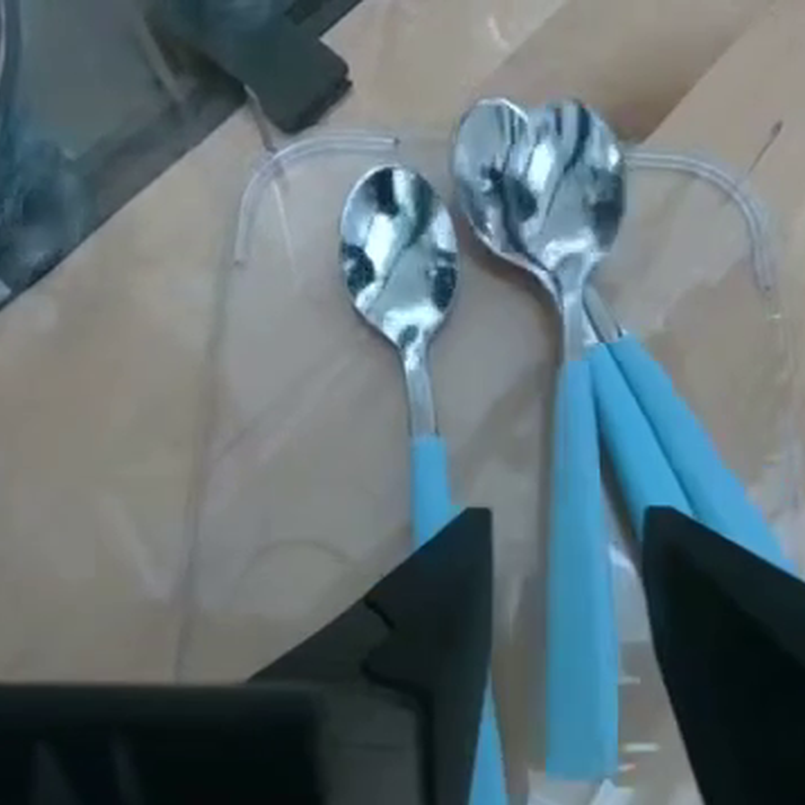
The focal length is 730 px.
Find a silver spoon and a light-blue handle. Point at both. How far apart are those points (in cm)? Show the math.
Silver spoon: pixel (397, 237), depth ≈ 18.2 cm
Light-blue handle: pixel (578, 562), depth ≈ 14.3 cm
Gap in the image plane ≈ 8.3 cm
Depth gap = 18.2 − 14.3 = 3.9 cm
Straight-line distance = √(gap in the image plane² + depth gap²) = √(8.3² + 3.9²) = 9.2 cm
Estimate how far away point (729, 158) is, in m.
0.212
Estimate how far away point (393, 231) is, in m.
0.181
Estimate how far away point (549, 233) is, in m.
0.169
